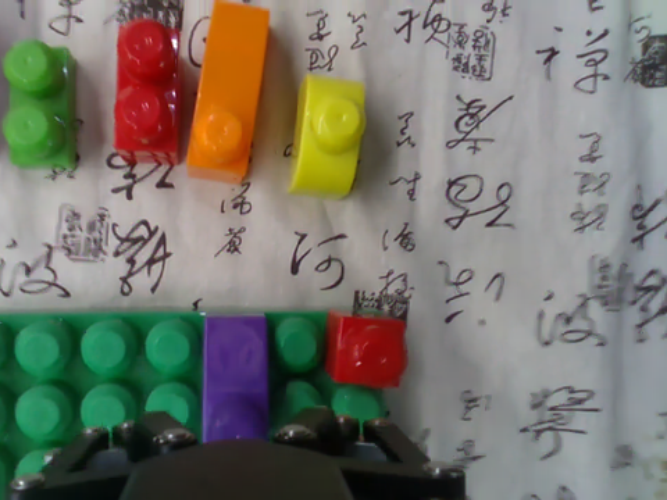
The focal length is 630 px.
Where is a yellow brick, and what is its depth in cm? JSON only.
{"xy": [330, 127], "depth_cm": 31.3}
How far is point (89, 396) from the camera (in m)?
0.320
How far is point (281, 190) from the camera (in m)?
0.365
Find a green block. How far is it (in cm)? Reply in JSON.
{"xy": [39, 125], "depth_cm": 32.0}
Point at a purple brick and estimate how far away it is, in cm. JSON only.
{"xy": [236, 346], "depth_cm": 31.5}
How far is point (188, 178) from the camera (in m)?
0.362
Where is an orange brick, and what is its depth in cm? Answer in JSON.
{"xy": [224, 118], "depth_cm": 30.9}
